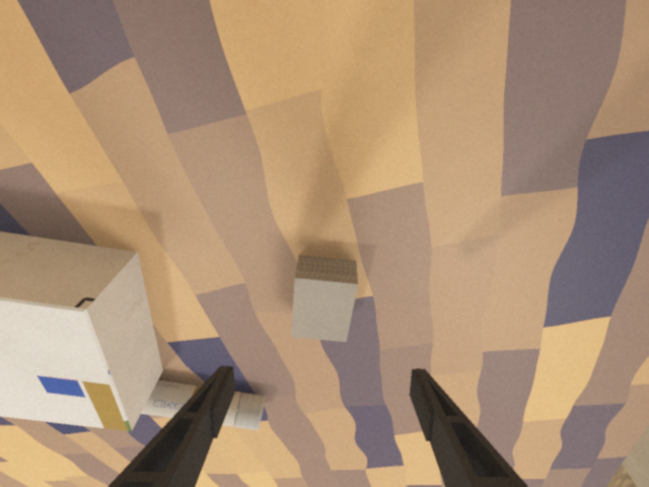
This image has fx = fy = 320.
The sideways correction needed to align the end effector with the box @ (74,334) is 92 millimetres to the left.
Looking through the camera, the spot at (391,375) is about 184 millimetres away.
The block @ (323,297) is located 32 millimetres from the end effector's fingertips.
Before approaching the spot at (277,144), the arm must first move 16 millimetres to the left and 79 millimetres up.
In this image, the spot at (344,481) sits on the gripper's right.
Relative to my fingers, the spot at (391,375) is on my right.
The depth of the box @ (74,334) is 118 millimetres.
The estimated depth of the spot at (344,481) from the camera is 272 millimetres.
